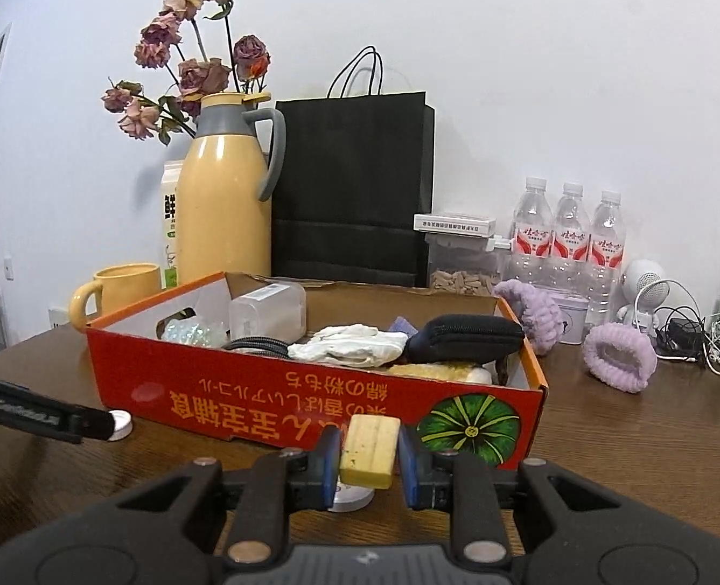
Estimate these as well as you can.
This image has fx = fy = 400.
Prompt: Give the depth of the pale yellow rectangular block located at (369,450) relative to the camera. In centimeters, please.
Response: The pale yellow rectangular block located at (369,450) sits about 12.0 centimeters away.

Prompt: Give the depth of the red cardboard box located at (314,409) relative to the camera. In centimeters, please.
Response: The red cardboard box located at (314,409) sits about 22.5 centimeters away.

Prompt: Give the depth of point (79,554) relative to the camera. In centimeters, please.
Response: Point (79,554) sits about 4.1 centimeters away.

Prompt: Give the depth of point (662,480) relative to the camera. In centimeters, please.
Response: Point (662,480) sits about 20.4 centimeters away.

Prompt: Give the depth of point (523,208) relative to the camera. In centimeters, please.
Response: Point (523,208) sits about 57.8 centimeters away.

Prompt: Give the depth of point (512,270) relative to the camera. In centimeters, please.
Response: Point (512,270) sits about 58.0 centimeters away.

